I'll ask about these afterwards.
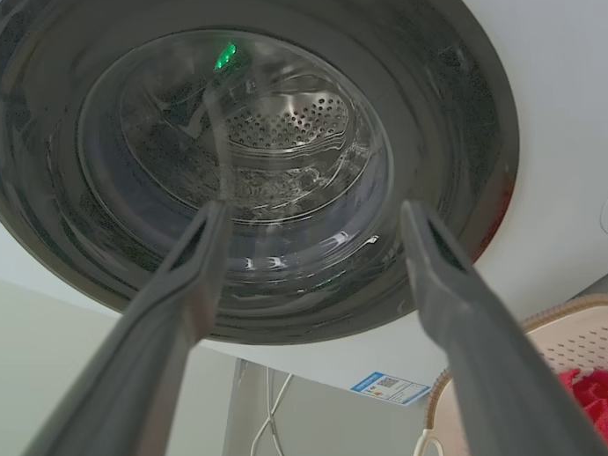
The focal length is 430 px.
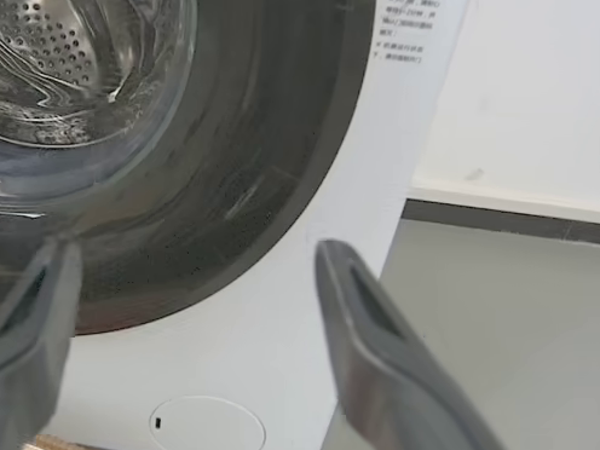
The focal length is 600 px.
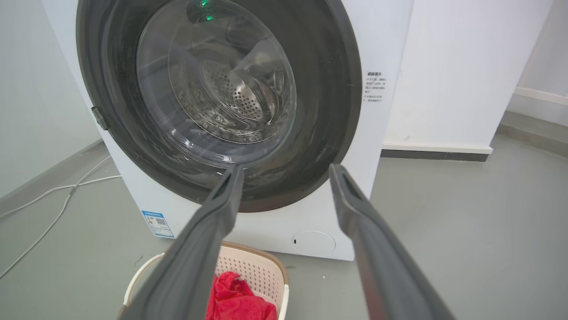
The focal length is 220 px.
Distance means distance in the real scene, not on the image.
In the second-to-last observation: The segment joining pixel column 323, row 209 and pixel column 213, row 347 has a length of 17.0cm.
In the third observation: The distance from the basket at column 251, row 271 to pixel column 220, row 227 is 51.6cm.
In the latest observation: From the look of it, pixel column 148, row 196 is 59.3cm from the camera.
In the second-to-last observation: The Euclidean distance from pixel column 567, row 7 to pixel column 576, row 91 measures 13.6cm.
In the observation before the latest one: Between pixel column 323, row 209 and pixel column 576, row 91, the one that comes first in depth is pixel column 323, row 209.
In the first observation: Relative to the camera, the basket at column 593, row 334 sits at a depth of 44.5cm.
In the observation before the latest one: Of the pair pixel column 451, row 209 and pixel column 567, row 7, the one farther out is pixel column 451, row 209.
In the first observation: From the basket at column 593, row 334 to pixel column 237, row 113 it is 42.7cm.
